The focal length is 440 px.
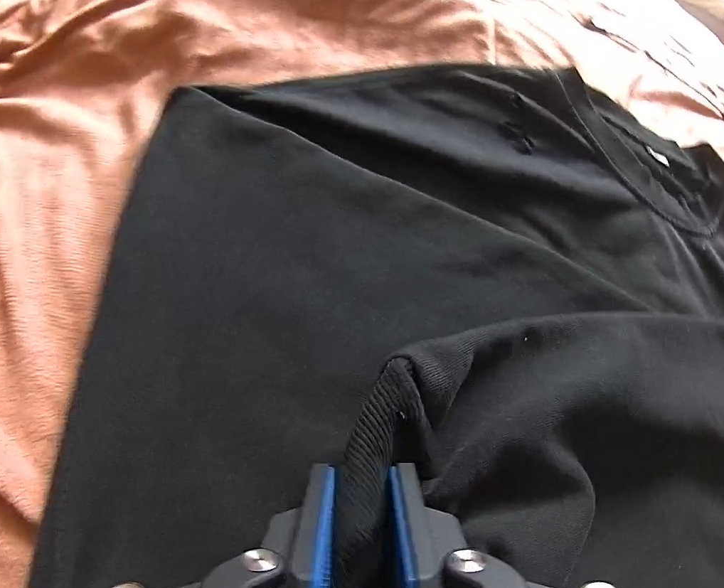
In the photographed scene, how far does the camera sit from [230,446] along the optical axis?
0.453 feet

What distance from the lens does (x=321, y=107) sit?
22.2 centimetres

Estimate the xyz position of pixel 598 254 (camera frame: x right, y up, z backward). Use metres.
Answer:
(0.130, 0.026, -0.217)

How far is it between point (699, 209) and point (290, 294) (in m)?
0.304

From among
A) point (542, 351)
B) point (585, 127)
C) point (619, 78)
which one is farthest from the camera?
point (619, 78)

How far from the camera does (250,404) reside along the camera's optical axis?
147mm

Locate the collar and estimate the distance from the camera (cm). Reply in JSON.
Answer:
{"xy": [661, 181], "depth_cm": 25.3}

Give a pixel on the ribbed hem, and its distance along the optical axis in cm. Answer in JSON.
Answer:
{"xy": [380, 409], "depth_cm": 11.7}

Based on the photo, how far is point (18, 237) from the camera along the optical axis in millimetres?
169

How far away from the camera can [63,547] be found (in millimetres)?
105

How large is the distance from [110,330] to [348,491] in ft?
0.362

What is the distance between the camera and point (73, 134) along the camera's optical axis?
0.679 ft

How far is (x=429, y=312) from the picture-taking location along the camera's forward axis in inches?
7.06

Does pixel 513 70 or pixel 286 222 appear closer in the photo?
pixel 286 222

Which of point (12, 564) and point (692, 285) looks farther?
point (692, 285)

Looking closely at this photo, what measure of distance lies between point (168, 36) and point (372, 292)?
8.99 inches

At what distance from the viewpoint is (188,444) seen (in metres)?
0.135

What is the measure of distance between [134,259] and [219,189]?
0.162 ft

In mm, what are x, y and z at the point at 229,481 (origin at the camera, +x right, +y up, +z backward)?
(-45, -62, -132)
